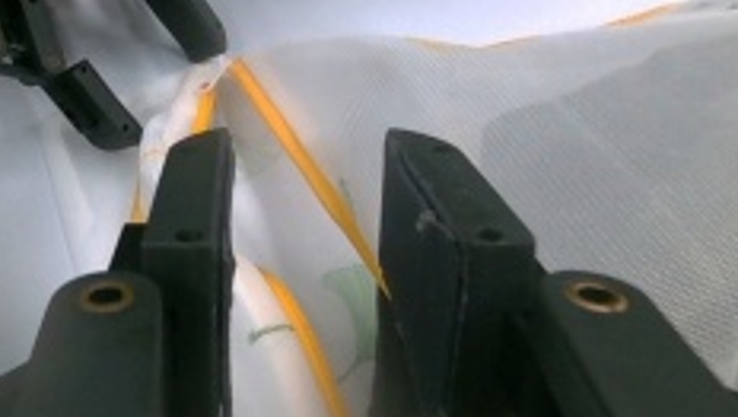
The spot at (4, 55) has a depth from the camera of 22 centimetres.
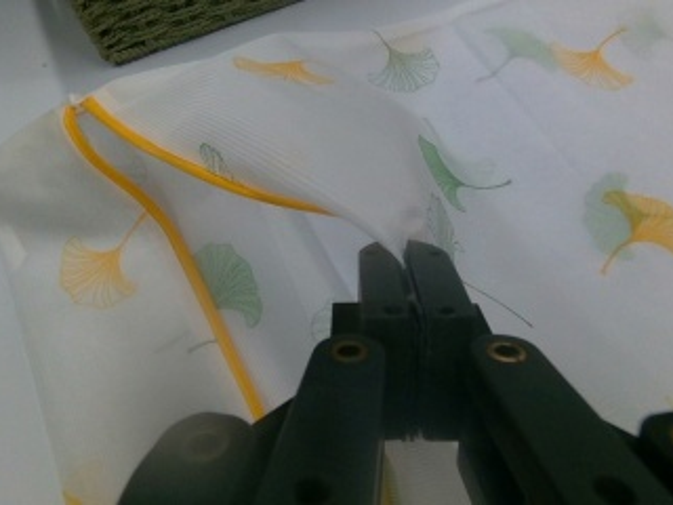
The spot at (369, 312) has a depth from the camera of 8 centimetres.
